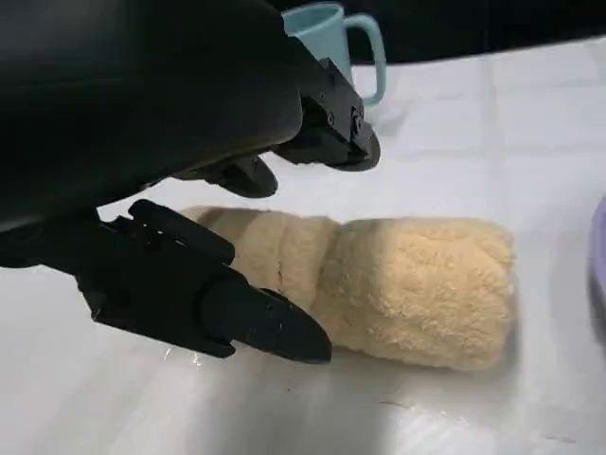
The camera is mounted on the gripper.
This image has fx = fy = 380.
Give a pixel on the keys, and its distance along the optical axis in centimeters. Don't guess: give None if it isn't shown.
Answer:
None
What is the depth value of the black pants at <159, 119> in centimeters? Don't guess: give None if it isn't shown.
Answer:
None
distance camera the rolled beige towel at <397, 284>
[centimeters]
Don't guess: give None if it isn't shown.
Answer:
14.0 cm
